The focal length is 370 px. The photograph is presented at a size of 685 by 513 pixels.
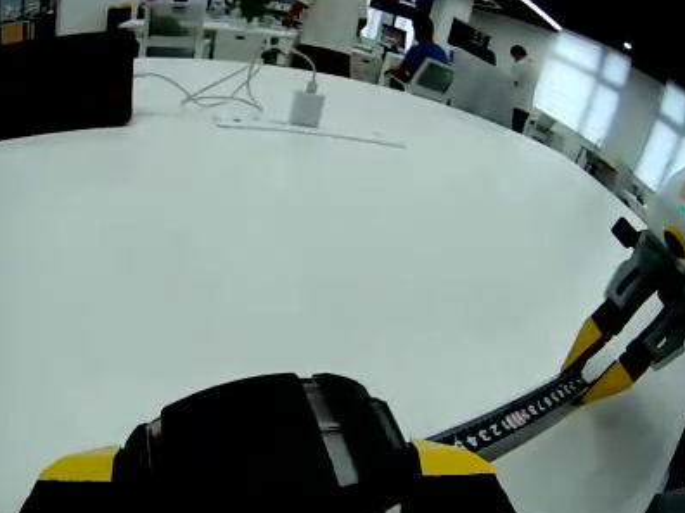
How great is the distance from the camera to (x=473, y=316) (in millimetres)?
264

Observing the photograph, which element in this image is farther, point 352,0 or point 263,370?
point 352,0

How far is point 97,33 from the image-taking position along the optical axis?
33.7 cm

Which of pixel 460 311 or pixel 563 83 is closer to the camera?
pixel 460 311

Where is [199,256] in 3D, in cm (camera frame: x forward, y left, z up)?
(22.8, 9.3, 0.0)

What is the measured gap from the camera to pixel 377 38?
325.6 cm

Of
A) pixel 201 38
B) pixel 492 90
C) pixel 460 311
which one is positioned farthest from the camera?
pixel 201 38

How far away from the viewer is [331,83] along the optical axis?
86.9 cm

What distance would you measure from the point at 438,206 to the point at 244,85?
0.46m

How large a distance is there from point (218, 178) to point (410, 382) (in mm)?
238

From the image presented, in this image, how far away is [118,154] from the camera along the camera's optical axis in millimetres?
307

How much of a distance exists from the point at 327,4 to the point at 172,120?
235.6cm

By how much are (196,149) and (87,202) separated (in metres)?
0.15

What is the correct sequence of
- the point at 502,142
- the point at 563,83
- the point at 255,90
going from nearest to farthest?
the point at 255,90
the point at 502,142
the point at 563,83

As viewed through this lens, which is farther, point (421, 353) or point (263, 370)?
point (421, 353)

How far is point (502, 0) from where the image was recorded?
14.641 ft

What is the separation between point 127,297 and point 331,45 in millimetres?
2633

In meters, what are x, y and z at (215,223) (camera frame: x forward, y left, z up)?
(0.261, 0.094, 0.025)

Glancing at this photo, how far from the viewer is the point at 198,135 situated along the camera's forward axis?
15.16 inches

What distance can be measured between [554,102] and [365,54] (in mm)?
3371

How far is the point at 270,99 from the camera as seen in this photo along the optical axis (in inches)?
23.12

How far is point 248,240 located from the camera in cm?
25.6

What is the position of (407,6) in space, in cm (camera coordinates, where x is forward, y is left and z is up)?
(289.5, -72.0, 238.0)
